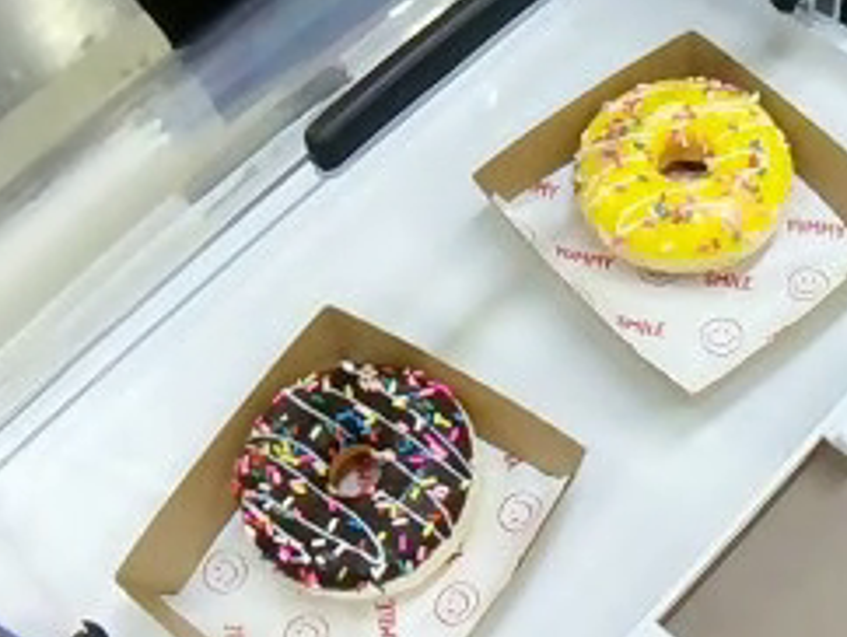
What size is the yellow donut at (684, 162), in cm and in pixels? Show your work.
True size ≈ 9.1 cm
Opposite edges: (580, 186), (793, 165)
Apparent size = √((793 - 580)² + (186 - 165)²) = 214 px
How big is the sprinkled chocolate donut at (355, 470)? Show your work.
True size ≈ 8.7 cm
Opposite edges: (344, 588), (362, 365)
Apparent size = √((362 - 344)² + (588 - 365)²) = 224 px
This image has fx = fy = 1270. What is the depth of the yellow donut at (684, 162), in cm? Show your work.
Depth = focal length · true size / apparent size = 1270 · 9.1 / 214 = 54.0 cm
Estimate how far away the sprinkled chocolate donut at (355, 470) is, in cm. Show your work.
Depth = focal length · true size / apparent size = 1270 · 8.7 / 224 = 49.3 cm
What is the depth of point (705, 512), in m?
0.485
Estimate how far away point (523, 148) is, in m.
0.551
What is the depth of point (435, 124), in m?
0.591
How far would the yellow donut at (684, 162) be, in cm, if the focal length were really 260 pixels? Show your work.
Depth = focal length · true size / apparent size = 260 · 9.1 / 214 = 11.1 cm
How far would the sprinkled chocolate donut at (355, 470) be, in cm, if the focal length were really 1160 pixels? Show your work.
Depth = focal length · true size / apparent size = 1160 · 8.7 / 224 = 45.1 cm
